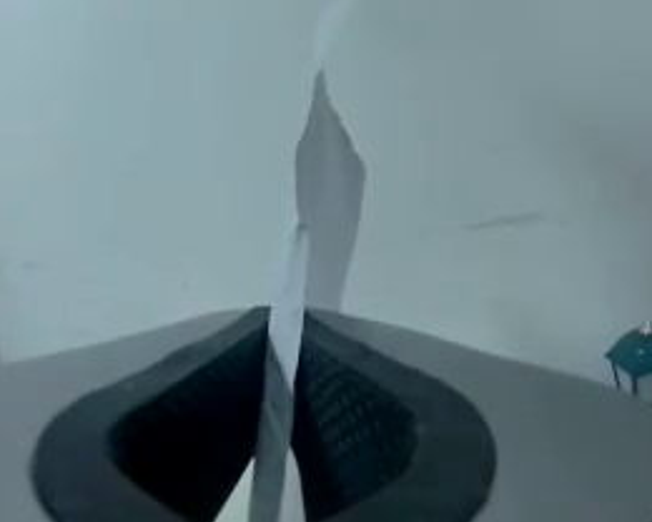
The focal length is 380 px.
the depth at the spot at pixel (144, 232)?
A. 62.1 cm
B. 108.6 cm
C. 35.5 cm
A.
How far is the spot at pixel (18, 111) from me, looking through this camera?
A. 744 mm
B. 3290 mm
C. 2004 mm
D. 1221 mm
A.
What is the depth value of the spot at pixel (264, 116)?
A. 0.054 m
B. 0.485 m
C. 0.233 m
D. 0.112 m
B.
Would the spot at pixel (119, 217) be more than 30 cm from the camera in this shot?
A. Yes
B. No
A.
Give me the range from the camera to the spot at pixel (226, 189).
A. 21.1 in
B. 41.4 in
A.
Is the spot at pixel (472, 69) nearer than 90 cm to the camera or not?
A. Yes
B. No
A.
